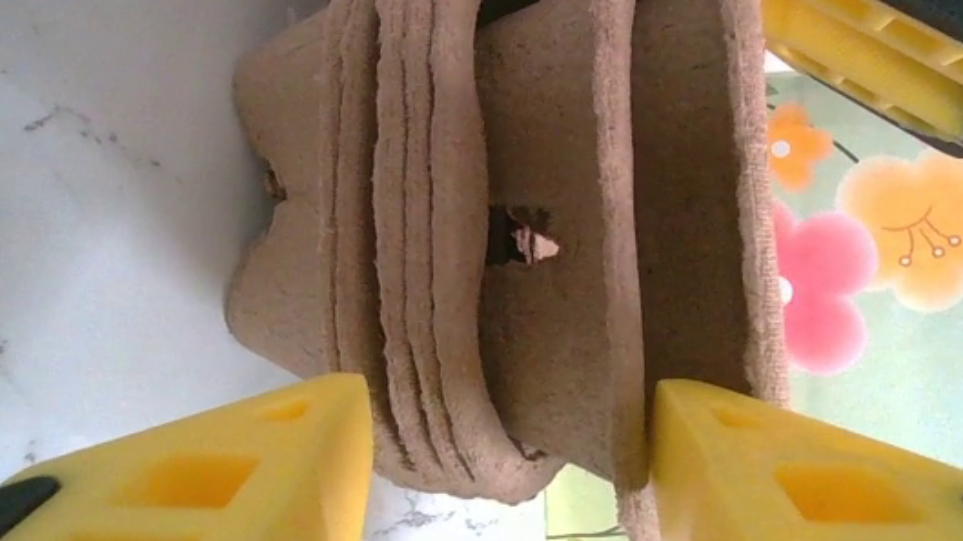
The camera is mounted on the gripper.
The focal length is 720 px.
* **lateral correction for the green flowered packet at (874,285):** right
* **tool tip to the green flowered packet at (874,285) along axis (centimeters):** 13.2
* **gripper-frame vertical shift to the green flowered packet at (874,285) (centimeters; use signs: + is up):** -7.8
